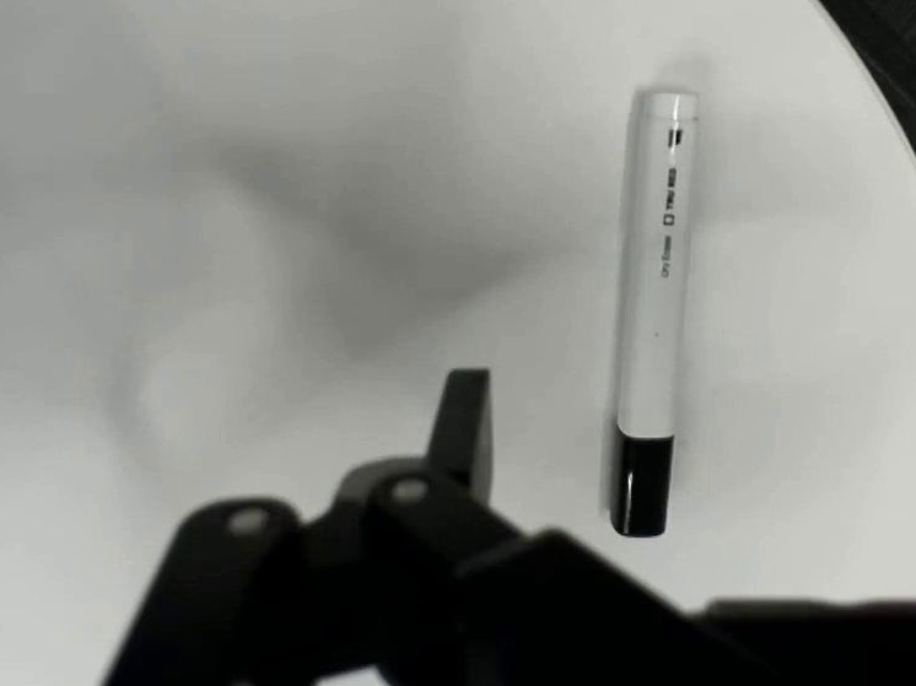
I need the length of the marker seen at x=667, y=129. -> Judging from the image, the marker seen at x=667, y=129 is about 13.4 cm long.
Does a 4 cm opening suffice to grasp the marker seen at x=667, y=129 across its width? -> Yes.
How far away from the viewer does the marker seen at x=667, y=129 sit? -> Judging by eye, the marker seen at x=667, y=129 is 25.2 cm from the camera.
